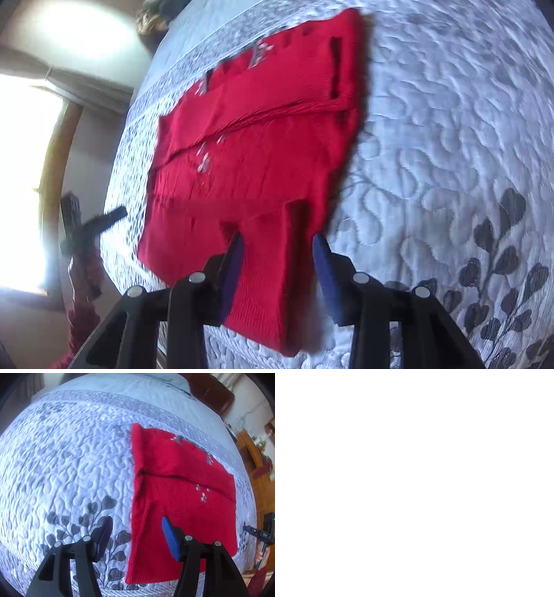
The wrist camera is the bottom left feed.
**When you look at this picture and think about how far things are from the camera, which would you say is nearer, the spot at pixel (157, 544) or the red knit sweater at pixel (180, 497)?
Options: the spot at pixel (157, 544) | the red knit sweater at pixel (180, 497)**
the spot at pixel (157, 544)

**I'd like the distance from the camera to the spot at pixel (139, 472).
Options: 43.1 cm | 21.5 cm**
21.5 cm

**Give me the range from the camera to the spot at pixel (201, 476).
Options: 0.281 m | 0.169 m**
0.281 m

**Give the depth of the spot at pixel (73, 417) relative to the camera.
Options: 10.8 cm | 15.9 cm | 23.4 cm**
23.4 cm

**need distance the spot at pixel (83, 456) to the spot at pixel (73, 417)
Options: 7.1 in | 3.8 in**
7.1 in

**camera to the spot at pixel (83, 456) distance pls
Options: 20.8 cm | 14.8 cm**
20.8 cm

